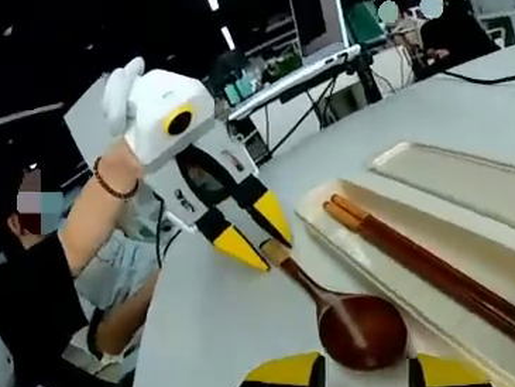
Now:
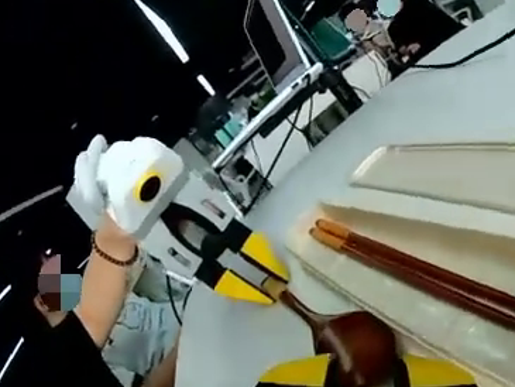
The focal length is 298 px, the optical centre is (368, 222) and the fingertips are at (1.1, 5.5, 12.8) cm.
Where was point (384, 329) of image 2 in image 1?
[397, 317]
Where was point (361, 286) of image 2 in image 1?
[372, 265]
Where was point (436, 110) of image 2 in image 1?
[463, 121]
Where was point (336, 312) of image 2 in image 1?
[345, 291]
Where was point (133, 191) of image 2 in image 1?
[162, 121]
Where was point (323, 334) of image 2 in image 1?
[331, 310]
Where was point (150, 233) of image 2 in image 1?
[160, 170]
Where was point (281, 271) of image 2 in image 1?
[288, 237]
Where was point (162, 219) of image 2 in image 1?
[176, 159]
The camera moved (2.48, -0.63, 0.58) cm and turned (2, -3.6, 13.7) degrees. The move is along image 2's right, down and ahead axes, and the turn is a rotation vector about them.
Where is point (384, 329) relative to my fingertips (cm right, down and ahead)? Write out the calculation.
In image 1: (397, 317)
Lens distortion: small
Without the rotation = (397, 317) rotated by (-2, 3.6, -13.7) degrees = (440, 317)
Disparity in x = 440 − 384 = 56 px
Pixels from centre = 440 − 368 = 72 px
Depth = (focal length × move right − pixels from centre × move ahead) / disparity = (298 × 2.48 − 72 × 0.58) / 56 = (739.04 − 41.76) / 56 = 697.28 / 56 = 12.5 cm
Right of the camera ≈ 0.7 cm
Down from the camera ≈ 4.7 cm
From the fingertips = (right, down, depth) − fingertips = (0.7, 4.7, 12.5) − (1.1, 5.5, 12.8) = (-0.4, -0.8, -0.3) cm
Is that point where the fingertips would close? yes
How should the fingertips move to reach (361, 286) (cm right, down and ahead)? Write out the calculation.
In image 1: (372, 265)
Lens distortion: small
Without the rotation = (372, 265) rotated by (-2, 3.6, -13.7) degrees = (402, 271)
Disparity in x = 402 − 361 = 41 px
Pixels from centre = 402 − 368 = 34 px
Depth = (focal length × move right − pixels from centre × move ahead) / disparity = (298 × 2.48 − 34 × 0.58) / 41 = (739.04 − 19.72) / 41 = 719.32 / 41 = 17.5 cm
Right of the camera = (x − centre x) × depth / focal length = (361 − 368) × 17.5 / 298 = -0.4 cm
Down from the camera = (y − centre y) × depth / focal length = (286 − 222) × 17.5 / 298 = 3.8 cm
From the fingertips = (right, down, depth) − fingertips = (-0.4, 3.8, 17.5) − (1.1, 5.5, 12.8) = (-1.5, -1.7, 4.7) cm
Is that point where the fingertips would close? no
